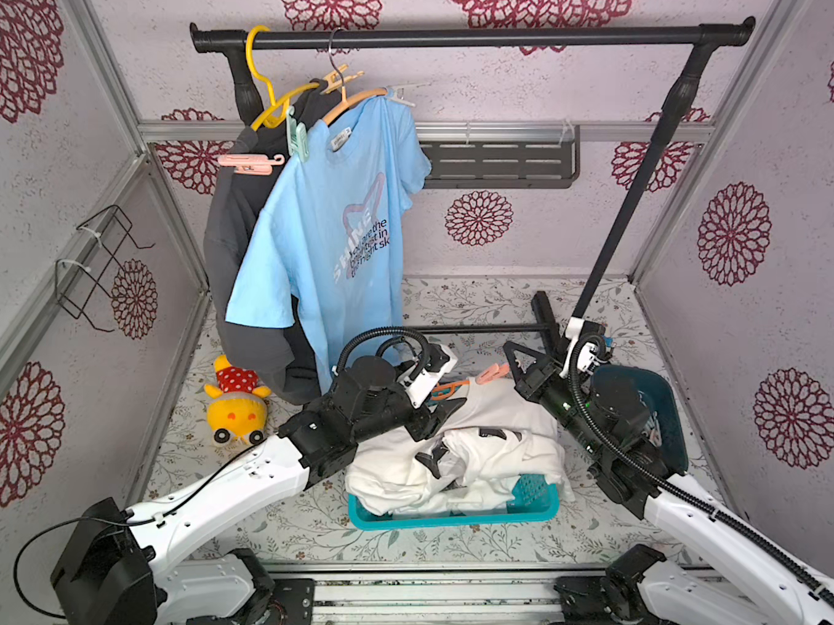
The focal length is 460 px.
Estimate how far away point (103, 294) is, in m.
0.798
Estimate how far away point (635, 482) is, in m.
0.549
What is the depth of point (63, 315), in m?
0.708
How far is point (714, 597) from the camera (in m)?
0.561
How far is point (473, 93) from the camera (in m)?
0.910
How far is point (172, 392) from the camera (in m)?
1.052
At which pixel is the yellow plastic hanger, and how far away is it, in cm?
(278, 111), 62.1 cm
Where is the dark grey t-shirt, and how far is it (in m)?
(279, 366), 0.733 m
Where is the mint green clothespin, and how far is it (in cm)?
(296, 131), 49.8 cm
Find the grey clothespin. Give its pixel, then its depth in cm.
(399, 95), 68.8 cm
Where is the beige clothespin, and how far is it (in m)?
(332, 80), 0.692 m
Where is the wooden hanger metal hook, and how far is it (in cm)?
(346, 103), 58.7 cm
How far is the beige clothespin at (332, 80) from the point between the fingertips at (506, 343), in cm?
48.5
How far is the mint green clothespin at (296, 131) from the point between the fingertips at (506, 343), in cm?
44.1
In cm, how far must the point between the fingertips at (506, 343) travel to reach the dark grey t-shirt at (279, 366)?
36.7
